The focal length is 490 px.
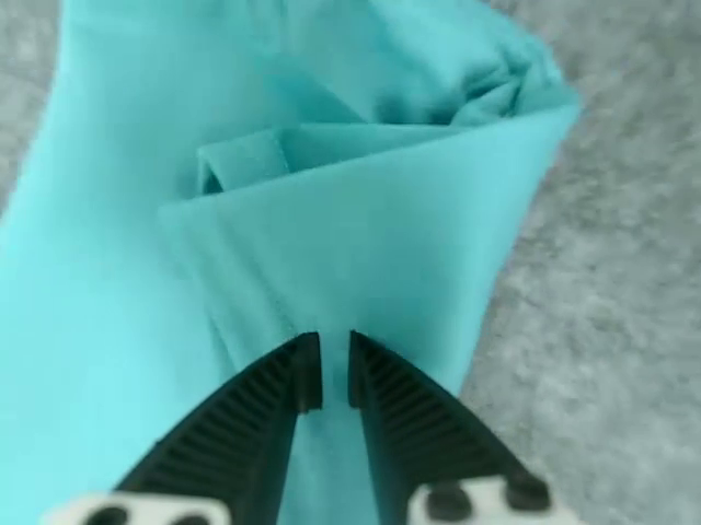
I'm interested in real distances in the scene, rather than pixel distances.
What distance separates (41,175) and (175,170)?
0.121 feet

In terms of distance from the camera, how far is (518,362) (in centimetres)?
14.0

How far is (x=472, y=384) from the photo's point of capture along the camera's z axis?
142 mm

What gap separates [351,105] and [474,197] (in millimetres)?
37

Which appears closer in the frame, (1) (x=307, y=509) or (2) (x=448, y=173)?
(2) (x=448, y=173)

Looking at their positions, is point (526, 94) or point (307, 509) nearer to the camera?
point (526, 94)

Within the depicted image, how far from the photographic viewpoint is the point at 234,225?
0.126m

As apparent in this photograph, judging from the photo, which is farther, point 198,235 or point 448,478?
point 198,235

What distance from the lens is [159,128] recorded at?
0.124m

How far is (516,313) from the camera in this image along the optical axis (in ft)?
0.449

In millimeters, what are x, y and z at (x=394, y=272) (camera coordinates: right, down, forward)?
(12, 2, 124)

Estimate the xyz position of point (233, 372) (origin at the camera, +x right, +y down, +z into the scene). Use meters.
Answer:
(-0.032, 0.031, 0.139)

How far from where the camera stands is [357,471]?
14.0 centimetres

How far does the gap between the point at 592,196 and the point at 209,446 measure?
110mm

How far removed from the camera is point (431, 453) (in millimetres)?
88

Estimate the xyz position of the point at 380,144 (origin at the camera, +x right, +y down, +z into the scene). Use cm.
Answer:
(0.8, -2.8, 11.7)

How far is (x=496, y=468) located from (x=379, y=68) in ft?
0.290

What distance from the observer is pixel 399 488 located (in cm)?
8.2

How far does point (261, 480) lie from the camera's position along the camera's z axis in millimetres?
87

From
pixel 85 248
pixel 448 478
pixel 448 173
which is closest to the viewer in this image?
pixel 448 478

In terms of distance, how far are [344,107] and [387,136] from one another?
0.013 metres

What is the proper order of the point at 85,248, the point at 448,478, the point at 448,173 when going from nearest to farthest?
the point at 448,478 < the point at 448,173 < the point at 85,248

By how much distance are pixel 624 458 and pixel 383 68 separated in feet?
0.418
